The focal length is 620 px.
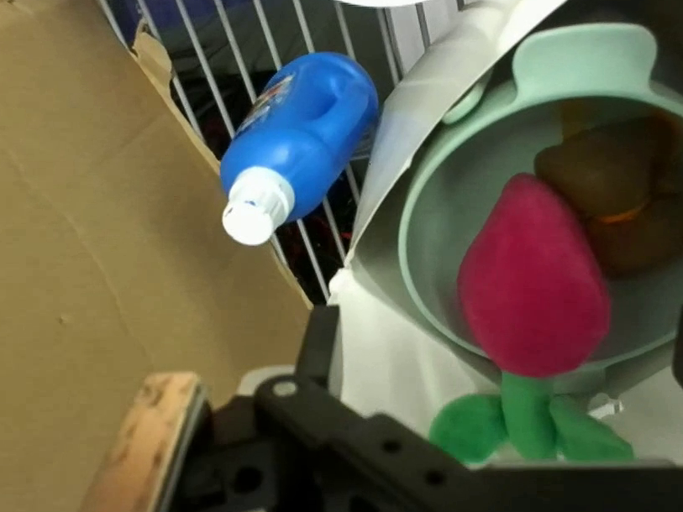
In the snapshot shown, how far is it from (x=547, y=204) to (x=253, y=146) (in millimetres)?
126

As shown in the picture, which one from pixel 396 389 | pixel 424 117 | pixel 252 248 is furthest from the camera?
pixel 252 248

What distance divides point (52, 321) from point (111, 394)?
44 mm

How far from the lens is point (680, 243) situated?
209 millimetres

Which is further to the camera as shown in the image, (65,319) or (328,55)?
(328,55)

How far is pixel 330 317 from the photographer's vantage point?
0.150 metres

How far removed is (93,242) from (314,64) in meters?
0.131

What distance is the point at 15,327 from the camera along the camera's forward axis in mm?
252

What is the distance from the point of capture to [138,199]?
31.4 centimetres

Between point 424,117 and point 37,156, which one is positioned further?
point 37,156

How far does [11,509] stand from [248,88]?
231 mm

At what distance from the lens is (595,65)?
0.172 metres

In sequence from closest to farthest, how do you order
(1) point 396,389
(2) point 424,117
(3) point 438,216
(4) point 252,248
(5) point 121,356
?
(2) point 424,117 < (3) point 438,216 < (1) point 396,389 < (5) point 121,356 < (4) point 252,248

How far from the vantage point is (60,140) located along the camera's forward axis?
28.3 cm

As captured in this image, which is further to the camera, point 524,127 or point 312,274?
point 312,274

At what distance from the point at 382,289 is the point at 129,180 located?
14.5cm

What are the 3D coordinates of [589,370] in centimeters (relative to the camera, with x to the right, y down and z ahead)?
(9.6, 4.5, 23.1)

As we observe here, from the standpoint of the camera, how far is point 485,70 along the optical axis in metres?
0.181

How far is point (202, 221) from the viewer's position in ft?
1.152

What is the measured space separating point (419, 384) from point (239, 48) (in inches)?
8.12

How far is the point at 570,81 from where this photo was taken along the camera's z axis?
0.570 ft

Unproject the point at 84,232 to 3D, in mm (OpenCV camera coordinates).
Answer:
(-112, -10, 283)

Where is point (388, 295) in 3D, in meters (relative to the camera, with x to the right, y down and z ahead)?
(0.019, 0.016, 0.247)
